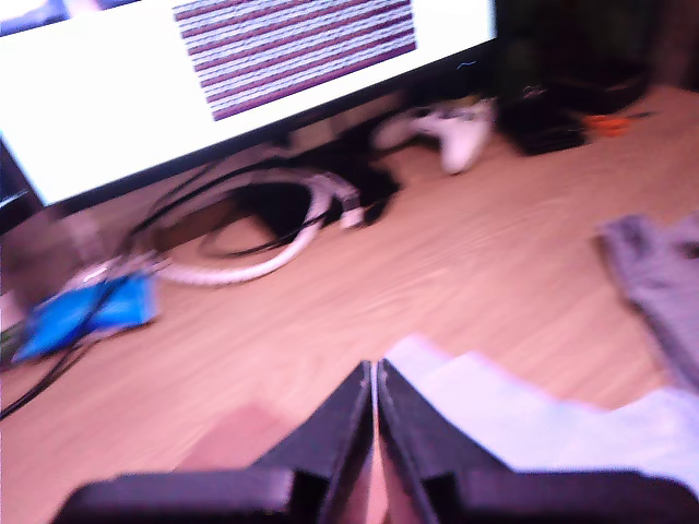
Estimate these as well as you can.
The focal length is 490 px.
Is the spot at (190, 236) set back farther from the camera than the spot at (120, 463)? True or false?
True.
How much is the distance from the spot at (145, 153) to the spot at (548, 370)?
40.6 centimetres.
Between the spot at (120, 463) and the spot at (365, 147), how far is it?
49.8 centimetres.
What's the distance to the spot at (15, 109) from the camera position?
40.2 centimetres.
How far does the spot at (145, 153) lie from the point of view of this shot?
47.1 centimetres.
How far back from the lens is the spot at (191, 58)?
45.3 centimetres.
